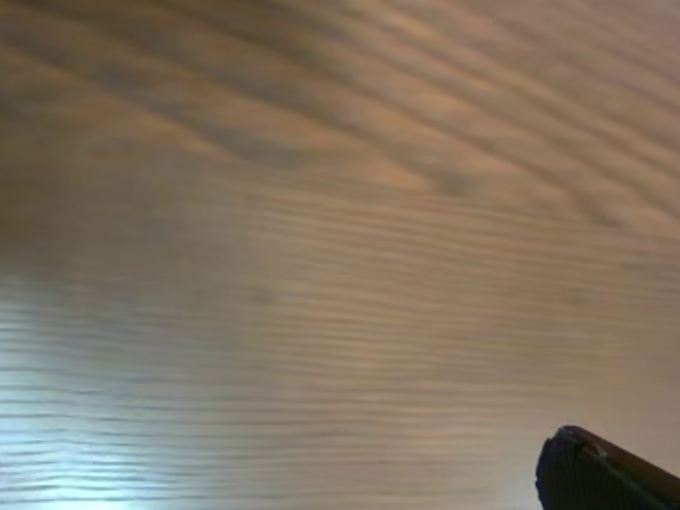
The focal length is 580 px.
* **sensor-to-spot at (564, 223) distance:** 27.3 cm
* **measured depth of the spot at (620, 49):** 27.4 cm
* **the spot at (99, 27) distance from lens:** 16.2 cm
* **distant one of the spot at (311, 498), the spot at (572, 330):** the spot at (572, 330)
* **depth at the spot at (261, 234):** 19.7 cm
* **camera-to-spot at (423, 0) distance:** 21.7 cm
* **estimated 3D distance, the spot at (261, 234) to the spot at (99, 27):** 8.2 cm
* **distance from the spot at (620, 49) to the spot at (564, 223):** 8.2 cm
